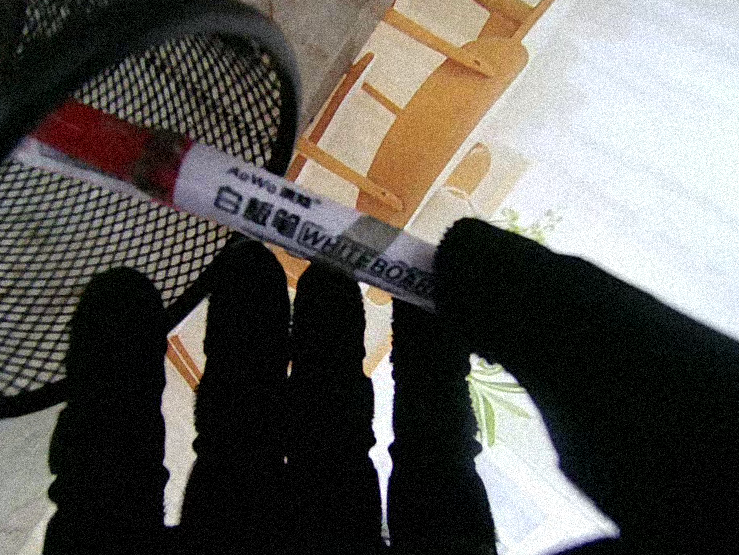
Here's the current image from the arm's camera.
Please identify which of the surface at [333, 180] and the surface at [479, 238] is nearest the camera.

The surface at [479, 238].

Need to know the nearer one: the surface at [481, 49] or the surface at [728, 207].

The surface at [728, 207].

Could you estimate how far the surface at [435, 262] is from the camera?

8 cm.

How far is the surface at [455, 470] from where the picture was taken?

10 cm.

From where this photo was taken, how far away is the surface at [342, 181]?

37 cm.

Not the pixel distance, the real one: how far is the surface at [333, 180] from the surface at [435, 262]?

31 cm.

